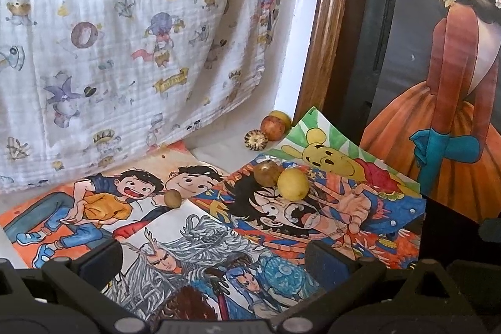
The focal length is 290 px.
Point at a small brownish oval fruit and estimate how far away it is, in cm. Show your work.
Pixel: (265, 173)
Edge pixels: (260, 185), (272, 161)
Size in the image = √((272 - 260)² + (185 - 161)²) = 27 px
Physical size ≈ 4.7 cm
Distance = focal length × physical size / size in the image = 290 × 4.7 / 27 = 50.5 cm
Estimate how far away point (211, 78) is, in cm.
53.3
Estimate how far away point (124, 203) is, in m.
0.413
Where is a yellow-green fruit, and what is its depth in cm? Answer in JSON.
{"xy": [293, 185], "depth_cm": 46.3}
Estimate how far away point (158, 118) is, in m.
0.457
